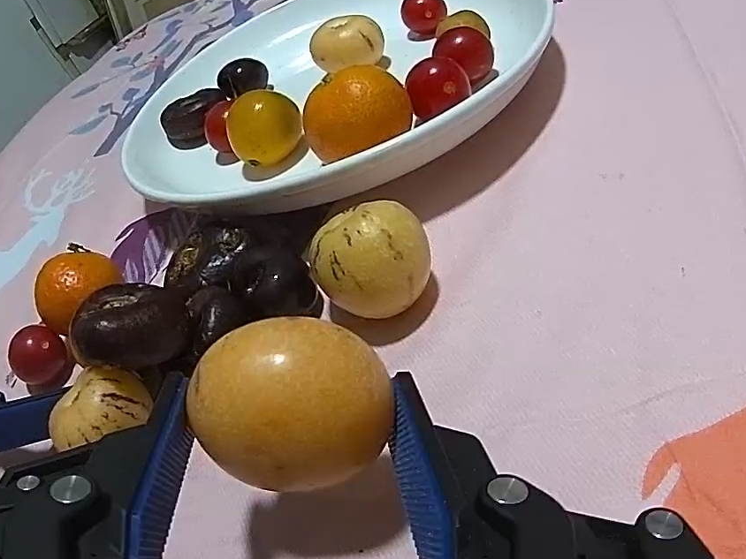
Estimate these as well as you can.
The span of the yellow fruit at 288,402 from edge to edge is 4.4 centimetres.
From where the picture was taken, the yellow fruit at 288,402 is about 10.2 centimetres away.
